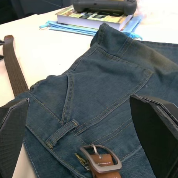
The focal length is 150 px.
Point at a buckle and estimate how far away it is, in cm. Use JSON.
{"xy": [102, 159], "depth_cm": 16.8}
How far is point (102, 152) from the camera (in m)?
0.183
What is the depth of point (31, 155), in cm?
20.0
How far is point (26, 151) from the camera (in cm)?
20.5
